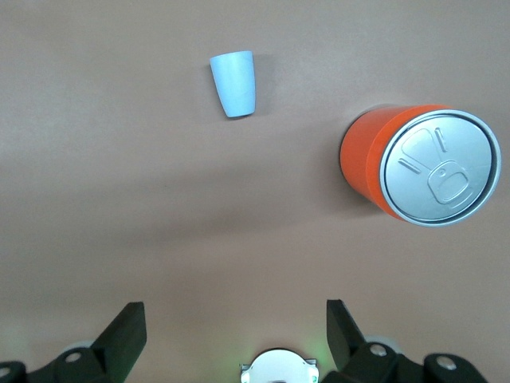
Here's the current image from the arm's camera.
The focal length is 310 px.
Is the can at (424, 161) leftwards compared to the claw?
No.
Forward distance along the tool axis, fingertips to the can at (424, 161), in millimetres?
Around 265 millimetres.
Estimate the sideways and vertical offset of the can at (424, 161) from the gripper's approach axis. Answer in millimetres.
Right 243 millimetres, up 72 millimetres.
